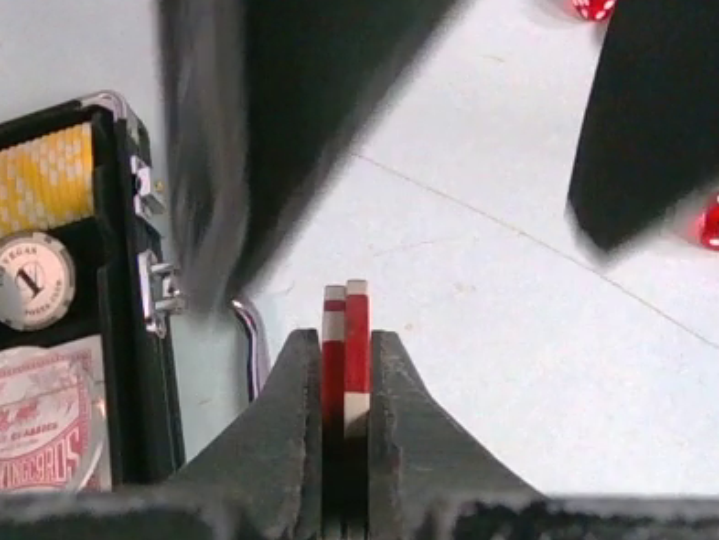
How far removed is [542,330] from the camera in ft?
0.941

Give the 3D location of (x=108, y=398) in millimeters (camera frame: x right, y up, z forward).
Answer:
(-86, -44, 270)

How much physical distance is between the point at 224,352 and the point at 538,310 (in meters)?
0.122

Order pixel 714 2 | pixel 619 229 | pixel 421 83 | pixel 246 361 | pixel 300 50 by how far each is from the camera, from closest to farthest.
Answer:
1. pixel 300 50
2. pixel 714 2
3. pixel 619 229
4. pixel 246 361
5. pixel 421 83

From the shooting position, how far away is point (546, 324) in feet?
0.943

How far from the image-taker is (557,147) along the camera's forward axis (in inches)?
12.37

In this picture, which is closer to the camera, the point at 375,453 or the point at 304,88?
the point at 304,88

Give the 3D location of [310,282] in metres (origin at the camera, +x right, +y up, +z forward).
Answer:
(-0.020, -0.005, 0.313)

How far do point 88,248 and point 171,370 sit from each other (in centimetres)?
6.3

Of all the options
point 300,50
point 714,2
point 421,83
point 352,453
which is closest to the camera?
point 300,50

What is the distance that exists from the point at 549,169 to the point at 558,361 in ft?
0.258

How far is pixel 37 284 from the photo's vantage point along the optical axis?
1.028 feet

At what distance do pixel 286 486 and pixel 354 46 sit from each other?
0.137 feet

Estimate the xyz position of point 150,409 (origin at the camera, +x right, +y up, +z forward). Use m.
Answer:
(-0.071, -0.047, 0.269)

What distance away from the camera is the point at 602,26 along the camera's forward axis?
1.086ft

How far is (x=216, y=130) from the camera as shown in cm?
7.8

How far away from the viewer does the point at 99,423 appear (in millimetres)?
276

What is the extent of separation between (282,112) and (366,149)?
0.871ft

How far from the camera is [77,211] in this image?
1.020 ft

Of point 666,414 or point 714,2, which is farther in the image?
point 666,414

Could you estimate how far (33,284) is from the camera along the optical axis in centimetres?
31.4

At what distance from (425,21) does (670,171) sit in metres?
0.079

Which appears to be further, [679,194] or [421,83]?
[421,83]
